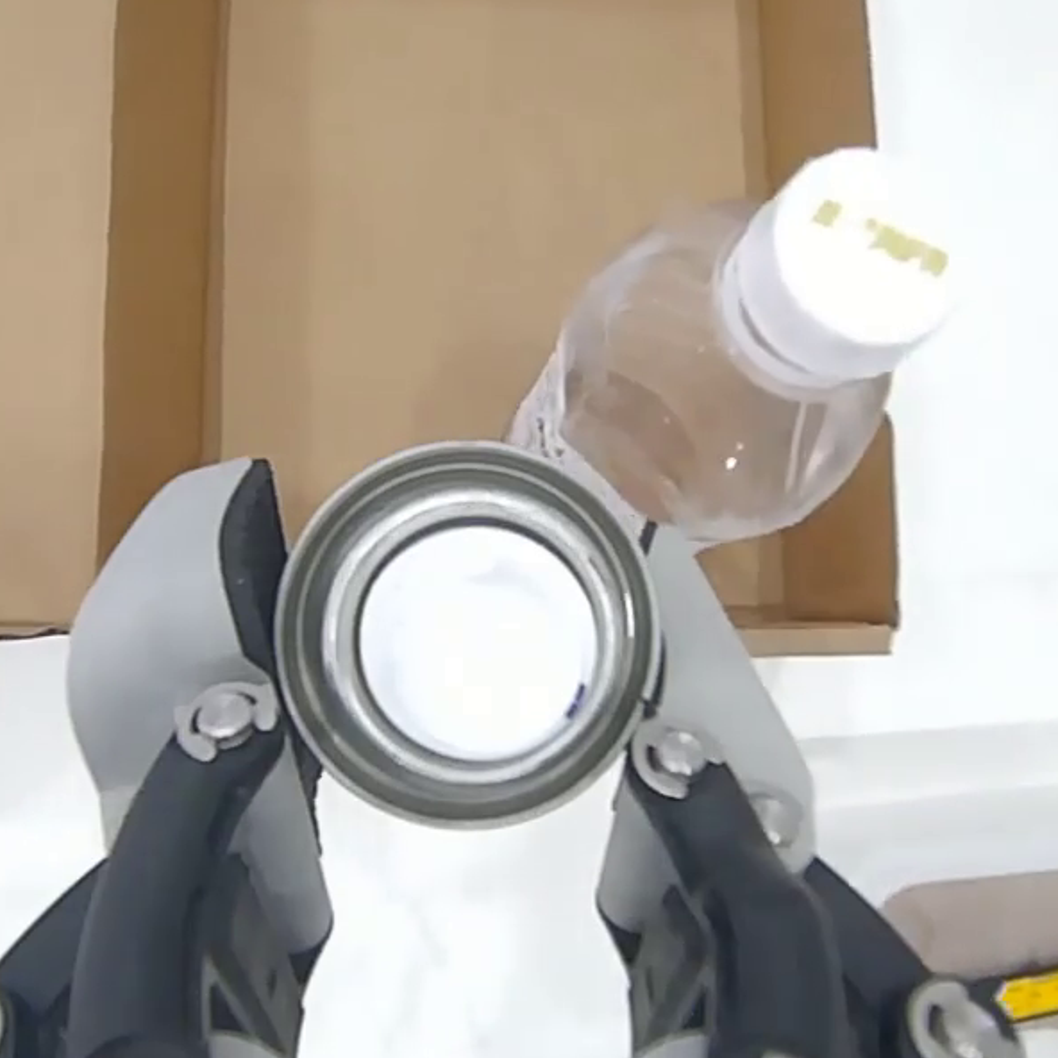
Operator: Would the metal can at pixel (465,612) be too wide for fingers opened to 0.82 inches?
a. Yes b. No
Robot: a
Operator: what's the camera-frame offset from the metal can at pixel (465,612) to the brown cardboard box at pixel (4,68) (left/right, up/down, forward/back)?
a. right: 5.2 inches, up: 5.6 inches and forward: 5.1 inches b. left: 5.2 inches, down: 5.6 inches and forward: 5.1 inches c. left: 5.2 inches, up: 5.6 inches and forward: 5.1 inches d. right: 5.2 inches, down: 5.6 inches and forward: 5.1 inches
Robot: c
